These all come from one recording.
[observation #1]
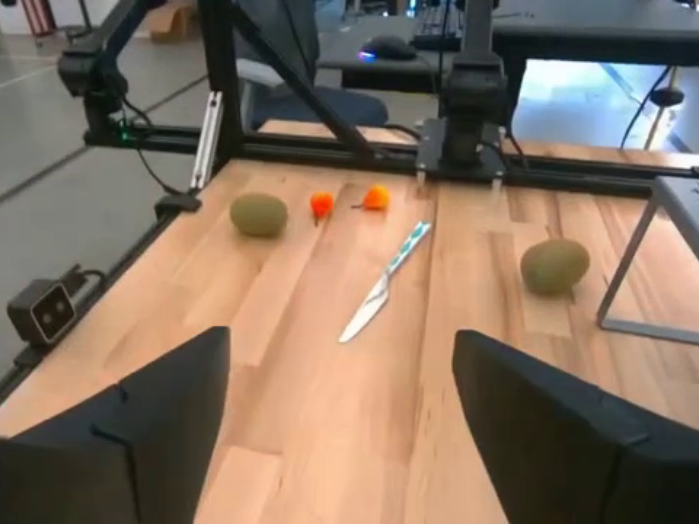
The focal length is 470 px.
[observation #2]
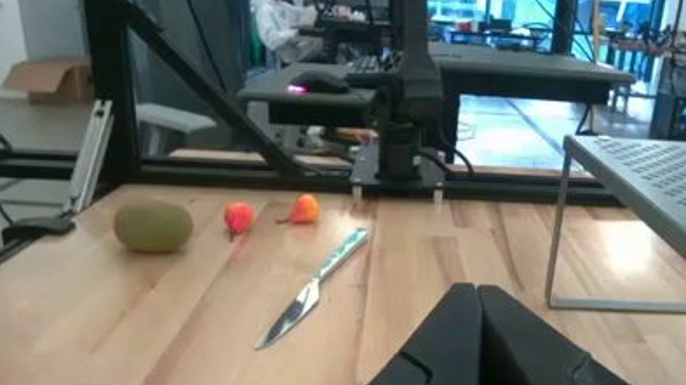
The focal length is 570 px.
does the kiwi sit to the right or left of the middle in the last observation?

Left.

